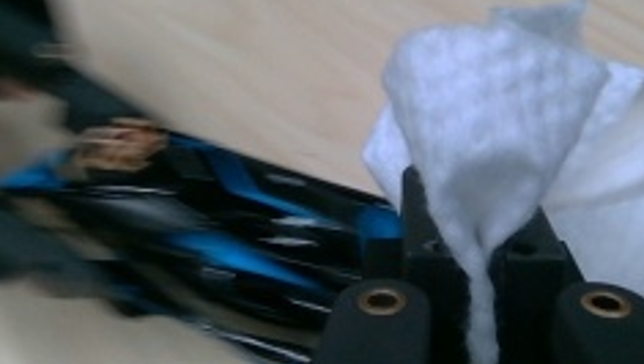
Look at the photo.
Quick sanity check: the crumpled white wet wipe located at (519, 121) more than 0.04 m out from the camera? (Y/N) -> Y
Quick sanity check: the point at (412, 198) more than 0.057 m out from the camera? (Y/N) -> Y
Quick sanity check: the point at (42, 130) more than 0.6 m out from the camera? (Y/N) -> N
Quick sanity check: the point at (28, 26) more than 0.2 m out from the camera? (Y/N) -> N
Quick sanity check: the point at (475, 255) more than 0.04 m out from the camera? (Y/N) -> Y
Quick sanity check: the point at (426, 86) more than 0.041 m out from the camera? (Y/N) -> Y
